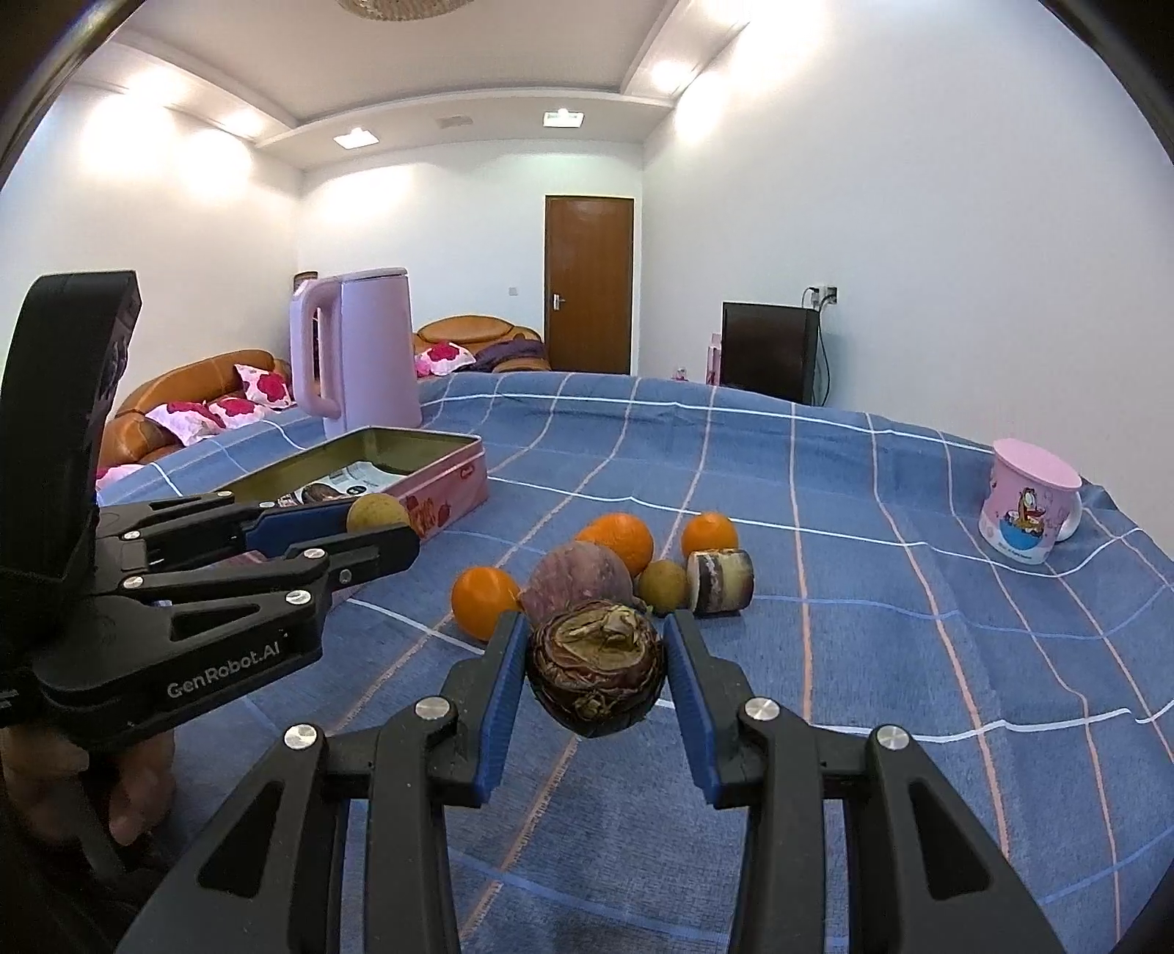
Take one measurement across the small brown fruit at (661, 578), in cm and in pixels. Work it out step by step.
Real span ≈ 2.9 cm
Edges: (661, 558), (661, 615)
Apparent span = 615 - 558 = 57 px
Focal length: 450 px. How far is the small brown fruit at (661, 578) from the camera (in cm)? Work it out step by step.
Depth = focal length · real span / apparent span = 450 · 2.9 / 57 = 22.9 cm
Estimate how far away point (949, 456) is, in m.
0.35
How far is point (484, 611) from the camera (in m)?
0.19
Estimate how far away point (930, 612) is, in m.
0.21
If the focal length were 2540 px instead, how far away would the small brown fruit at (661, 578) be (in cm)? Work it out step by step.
Depth = focal length · real span / apparent span = 2540 · 2.9 / 57 = 129.2 cm
